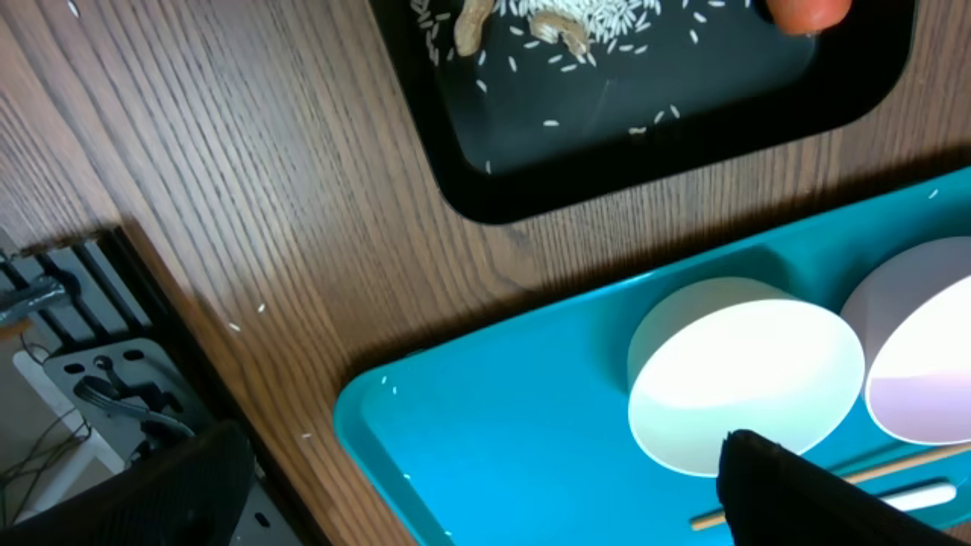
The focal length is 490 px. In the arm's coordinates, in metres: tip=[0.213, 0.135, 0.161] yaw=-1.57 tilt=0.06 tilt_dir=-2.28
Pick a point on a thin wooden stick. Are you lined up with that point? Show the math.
Thin wooden stick: at (703, 522)
Going straight down, the gripper lands at: (472, 194)
Error right in the picture ≈ 0.178 m
Error up in the picture ≈ -0.269 m
Picture right, in the arm's axes = (cos(yaw), sin(yaw)) = (cos(-1.57), sin(-1.57)) = (0.001, -1.000)
Picture up, in the arm's axes = (-sin(yaw), cos(yaw)) = (1.000, 0.001)
Move = error right × picture right + error up × picture up = 0.178 × (0.001, -1.000) + (-0.269) × (1.000, 0.001) = (-0.269, -0.178) m
Goal = tip + move = (0.213, 0.135) + (-0.269, -0.178) = (-0.056, -0.043) m
Distance to move = √((-0.269)² + (-0.178)²) = 0.323 m
Lined up (within 0.02 m)? 0.323 ≥ 0.02, so no
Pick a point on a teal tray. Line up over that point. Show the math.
Teal tray: at (483, 433)
Going straight down, the gripper lands at: (472, 194)
Error right in the picture ≈ 0.008 m
Error up in the picture ≈ -0.175 m
Picture right, in the arm's axes = (cos(yaw), sin(yaw)) = (cos(-1.57), sin(-1.57)) = (0.001, -1.000)
Picture up, in the arm's axes = (-sin(yaw), cos(yaw)) = (1.000, 0.001)
Move = error right × picture right + error up × picture up = 0.008 × (0.001, -1.000) + (-0.175) × (1.000, 0.001) = (-0.175, -0.008) m
Goal = tip + move = (0.213, 0.135) + (-0.175, -0.008) = (0.038, 0.127) m
Distance to move = √((-0.175)² + (-0.008)²) = 0.175 m
Lined up to begin with (within 0.02 m)? 0.175 ≥ 0.02, so no
